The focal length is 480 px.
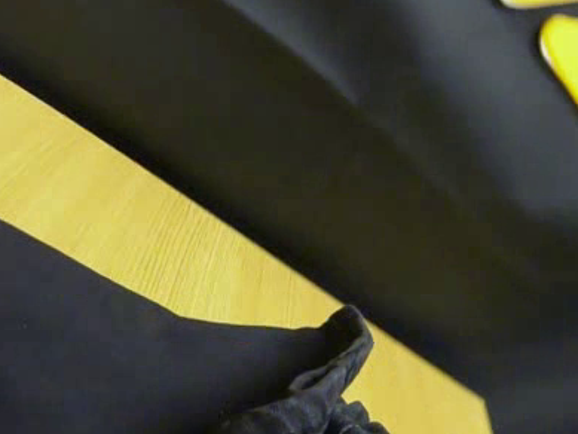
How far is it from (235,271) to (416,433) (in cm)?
27.3

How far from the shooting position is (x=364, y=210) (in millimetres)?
451

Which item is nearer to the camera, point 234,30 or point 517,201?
point 234,30

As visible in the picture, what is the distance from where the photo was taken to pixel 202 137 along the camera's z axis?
16.31 inches

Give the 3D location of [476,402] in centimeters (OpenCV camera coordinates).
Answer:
(27.5, 29.7, 60.1)

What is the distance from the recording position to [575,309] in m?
0.514

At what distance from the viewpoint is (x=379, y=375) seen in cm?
47.0

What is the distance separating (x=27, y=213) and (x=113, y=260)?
79mm

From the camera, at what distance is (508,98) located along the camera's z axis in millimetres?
375

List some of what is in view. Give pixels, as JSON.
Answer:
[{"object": "black jeans", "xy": [5, 402]}]

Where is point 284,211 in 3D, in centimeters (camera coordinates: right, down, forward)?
(-0.4, -0.6, 45.7)

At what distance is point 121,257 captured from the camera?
35.3 centimetres

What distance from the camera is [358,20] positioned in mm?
347

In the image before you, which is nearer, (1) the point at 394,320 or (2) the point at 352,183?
(2) the point at 352,183

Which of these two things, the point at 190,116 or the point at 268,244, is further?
the point at 268,244

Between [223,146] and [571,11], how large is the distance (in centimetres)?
34.1

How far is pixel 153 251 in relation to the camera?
1.266 feet

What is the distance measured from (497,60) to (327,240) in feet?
0.838
